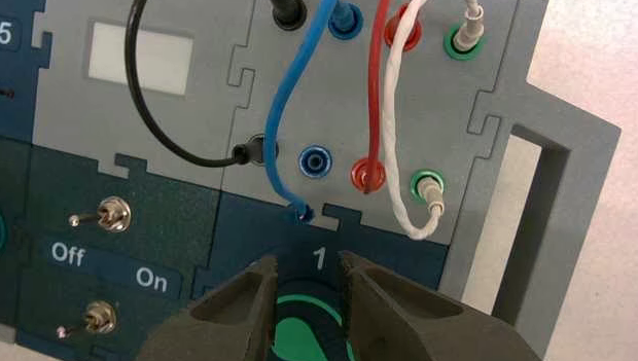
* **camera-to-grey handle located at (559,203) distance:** 174 mm.
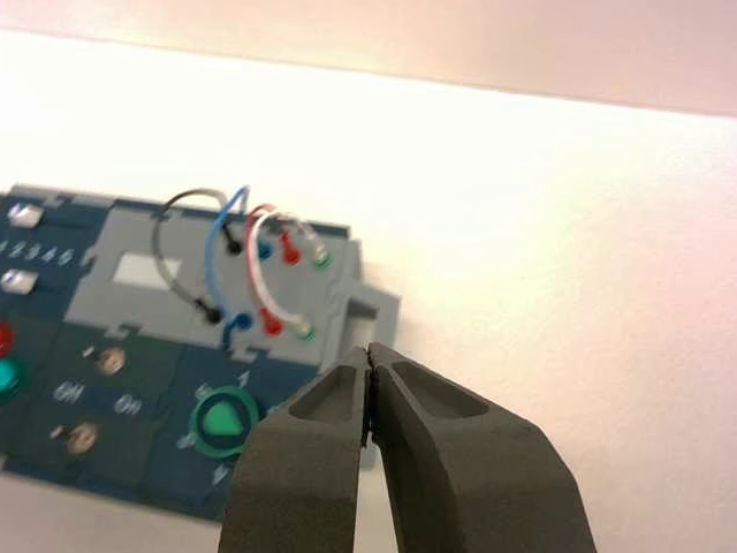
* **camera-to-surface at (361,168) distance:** 501 mm.
